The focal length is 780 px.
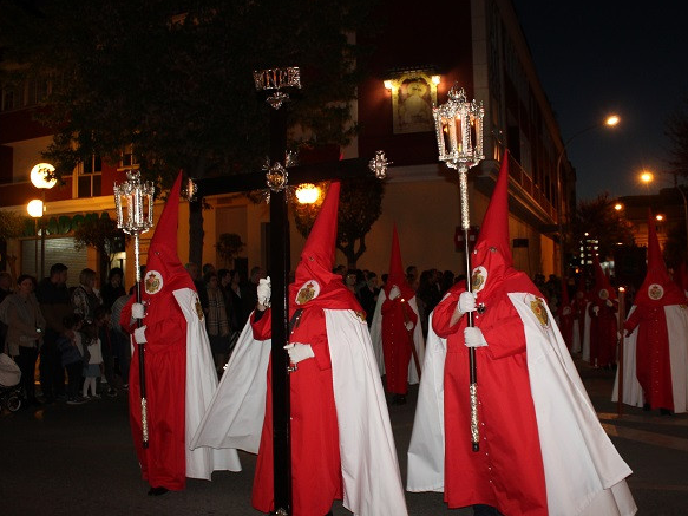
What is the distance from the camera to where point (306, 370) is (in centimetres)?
558

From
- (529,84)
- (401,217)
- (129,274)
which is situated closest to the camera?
(401,217)

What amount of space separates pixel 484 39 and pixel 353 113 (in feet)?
15.2

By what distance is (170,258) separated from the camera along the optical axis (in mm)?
7026

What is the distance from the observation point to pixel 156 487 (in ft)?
21.8

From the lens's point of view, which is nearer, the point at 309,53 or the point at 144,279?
the point at 144,279

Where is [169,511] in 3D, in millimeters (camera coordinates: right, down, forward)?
(-1365, 1987, 6196)

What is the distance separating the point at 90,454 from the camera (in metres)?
8.33

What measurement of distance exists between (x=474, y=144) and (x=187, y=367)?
3.25 meters

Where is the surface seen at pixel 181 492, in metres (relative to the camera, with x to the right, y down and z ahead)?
(-1.39, 2.01, 6.75)

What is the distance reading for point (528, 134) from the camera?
3664 cm

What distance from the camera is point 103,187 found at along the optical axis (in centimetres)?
2890

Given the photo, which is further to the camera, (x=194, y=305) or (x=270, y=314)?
(x=194, y=305)

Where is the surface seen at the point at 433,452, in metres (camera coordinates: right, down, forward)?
(0.67, 1.45, 5.79)

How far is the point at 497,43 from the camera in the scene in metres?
26.5

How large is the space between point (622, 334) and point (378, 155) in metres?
5.73

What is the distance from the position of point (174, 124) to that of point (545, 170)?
3425 cm

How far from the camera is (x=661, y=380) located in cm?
986

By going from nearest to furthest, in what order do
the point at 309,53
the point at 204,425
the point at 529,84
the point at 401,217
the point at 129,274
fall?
the point at 204,425
the point at 309,53
the point at 401,217
the point at 129,274
the point at 529,84

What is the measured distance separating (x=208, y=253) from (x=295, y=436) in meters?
21.8

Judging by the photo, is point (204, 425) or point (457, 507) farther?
point (204, 425)

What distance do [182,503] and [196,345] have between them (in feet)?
4.59

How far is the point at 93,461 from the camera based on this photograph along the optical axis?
799cm
